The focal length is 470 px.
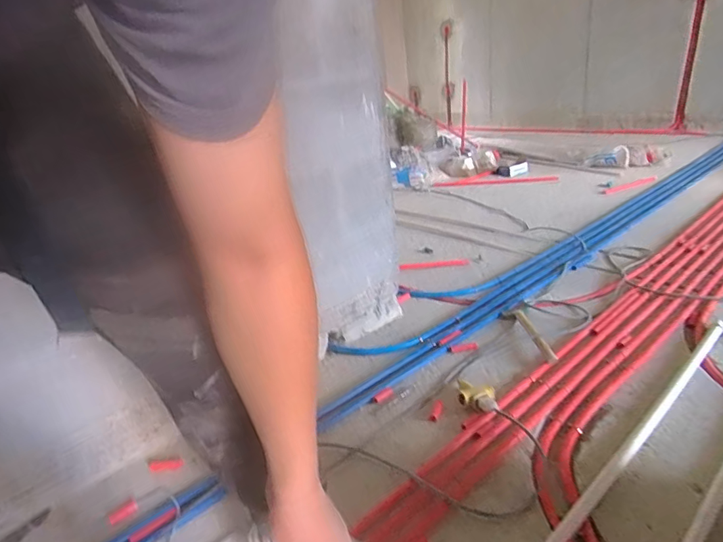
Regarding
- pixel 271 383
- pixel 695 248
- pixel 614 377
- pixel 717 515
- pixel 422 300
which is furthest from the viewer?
pixel 695 248

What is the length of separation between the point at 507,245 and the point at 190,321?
75.43 inches

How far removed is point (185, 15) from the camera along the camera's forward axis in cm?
21.3

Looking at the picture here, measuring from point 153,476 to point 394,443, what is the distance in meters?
0.55

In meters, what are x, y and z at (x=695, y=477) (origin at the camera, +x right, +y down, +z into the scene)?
(0.652, 0.402, 0.922)

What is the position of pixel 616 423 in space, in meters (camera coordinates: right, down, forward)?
(0.580, 0.347, 1.076)

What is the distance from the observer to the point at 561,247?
2.04m

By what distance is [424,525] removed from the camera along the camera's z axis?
2.892ft

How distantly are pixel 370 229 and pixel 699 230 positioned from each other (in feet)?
5.98

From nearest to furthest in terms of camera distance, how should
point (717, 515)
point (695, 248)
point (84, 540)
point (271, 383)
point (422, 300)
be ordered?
point (271, 383) → point (717, 515) → point (84, 540) → point (422, 300) → point (695, 248)

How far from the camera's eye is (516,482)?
95.2 centimetres

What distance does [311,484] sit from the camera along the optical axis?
1.417ft

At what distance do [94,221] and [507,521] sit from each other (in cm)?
85.4

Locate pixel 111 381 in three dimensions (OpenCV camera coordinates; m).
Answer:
(-0.546, 0.242, 1.032)

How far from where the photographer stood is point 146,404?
1089mm

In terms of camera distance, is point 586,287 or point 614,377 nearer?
point 614,377

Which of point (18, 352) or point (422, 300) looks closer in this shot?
point (18, 352)

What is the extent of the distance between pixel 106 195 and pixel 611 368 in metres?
1.26

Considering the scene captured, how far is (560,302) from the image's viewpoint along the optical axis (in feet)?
5.22

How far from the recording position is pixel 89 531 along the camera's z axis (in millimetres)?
981

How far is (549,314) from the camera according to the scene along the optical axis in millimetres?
1477

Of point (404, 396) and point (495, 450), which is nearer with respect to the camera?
point (495, 450)

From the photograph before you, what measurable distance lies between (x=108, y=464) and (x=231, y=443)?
2.354ft
